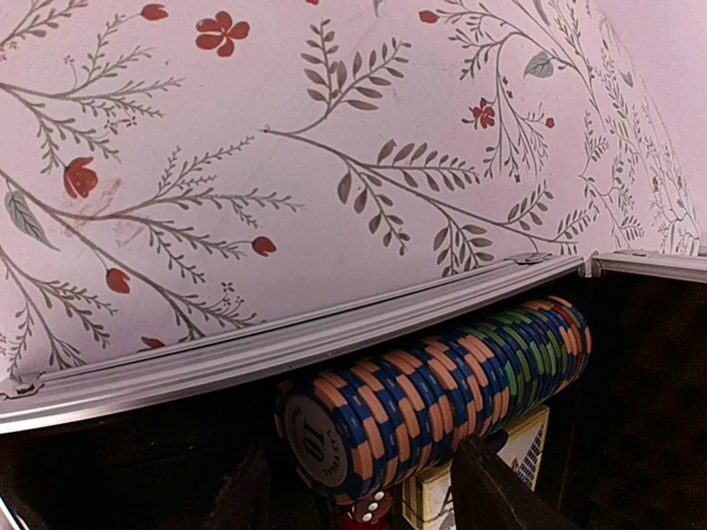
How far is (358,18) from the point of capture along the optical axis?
116 mm

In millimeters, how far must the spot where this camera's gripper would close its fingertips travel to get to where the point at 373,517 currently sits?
41

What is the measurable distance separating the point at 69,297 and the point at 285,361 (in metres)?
0.066

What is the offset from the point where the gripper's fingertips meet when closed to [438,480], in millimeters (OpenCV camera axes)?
(26, 20, 15)

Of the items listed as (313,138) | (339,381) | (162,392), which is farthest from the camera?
(313,138)

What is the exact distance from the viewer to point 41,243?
7.9cm

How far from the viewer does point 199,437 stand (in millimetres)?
99

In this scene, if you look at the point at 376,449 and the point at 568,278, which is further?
the point at 568,278

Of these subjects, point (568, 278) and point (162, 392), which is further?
point (568, 278)

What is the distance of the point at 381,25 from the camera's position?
0.396ft

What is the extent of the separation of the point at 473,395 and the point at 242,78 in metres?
0.114

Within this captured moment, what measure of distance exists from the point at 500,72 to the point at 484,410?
0.468ft

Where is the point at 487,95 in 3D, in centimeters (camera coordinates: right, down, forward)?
(5.7, -7.3, 14.6)

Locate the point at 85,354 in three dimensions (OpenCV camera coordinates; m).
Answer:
(-0.078, 0.026, 0.087)

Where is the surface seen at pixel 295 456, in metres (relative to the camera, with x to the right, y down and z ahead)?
(-0.018, 0.057, 0.100)

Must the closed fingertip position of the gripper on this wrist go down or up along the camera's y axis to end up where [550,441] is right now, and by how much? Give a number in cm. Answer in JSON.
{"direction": "down", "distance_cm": 2.5}

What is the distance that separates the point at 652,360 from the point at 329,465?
0.130 m

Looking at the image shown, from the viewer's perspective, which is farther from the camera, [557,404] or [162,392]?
[557,404]

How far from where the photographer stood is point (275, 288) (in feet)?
0.367

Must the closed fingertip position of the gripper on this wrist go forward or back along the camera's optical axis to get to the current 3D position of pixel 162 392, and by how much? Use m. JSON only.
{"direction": "back", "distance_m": 0.024}

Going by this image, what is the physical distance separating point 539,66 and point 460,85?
0.066 meters

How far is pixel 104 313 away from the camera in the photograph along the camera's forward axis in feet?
0.293

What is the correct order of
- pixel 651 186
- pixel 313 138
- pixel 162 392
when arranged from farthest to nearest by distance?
pixel 651 186
pixel 313 138
pixel 162 392

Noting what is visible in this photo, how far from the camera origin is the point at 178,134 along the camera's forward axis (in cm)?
9.5

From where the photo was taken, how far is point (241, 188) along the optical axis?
105 mm

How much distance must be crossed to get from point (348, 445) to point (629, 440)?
5.50 inches

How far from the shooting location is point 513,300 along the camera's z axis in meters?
0.131
